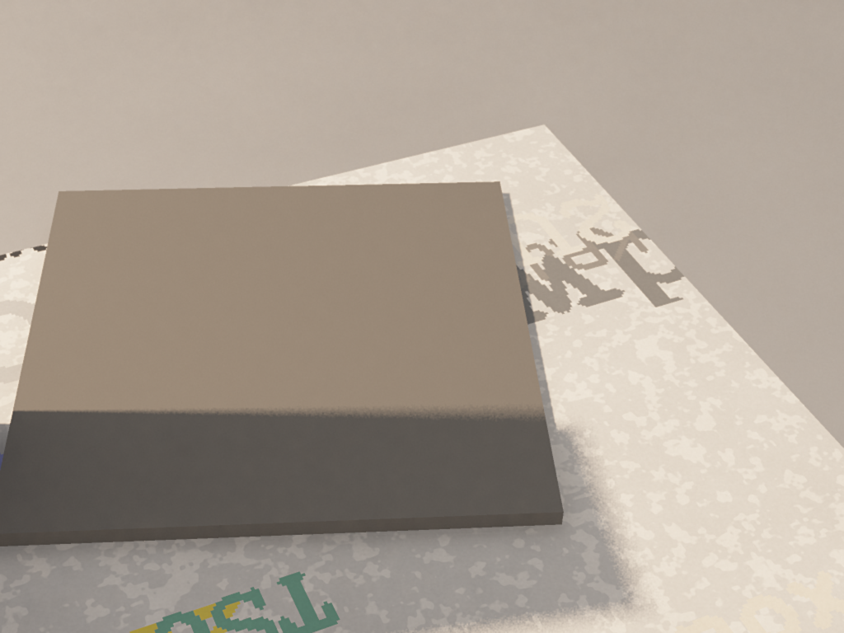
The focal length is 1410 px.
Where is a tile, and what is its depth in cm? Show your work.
Position in the image: (277, 368)
Edges: (21, 369), (532, 349)
Size in the image = √((532 − 21)² + (369 − 349)²) = 511 px
Real size ≈ 10.8 cm
Depth = focal length × real size ÷ size in the image = 1410 × 10.8 ÷ 511 = 29.8 cm
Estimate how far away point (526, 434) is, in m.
0.283
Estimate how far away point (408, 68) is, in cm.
39.9
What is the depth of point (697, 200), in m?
0.354
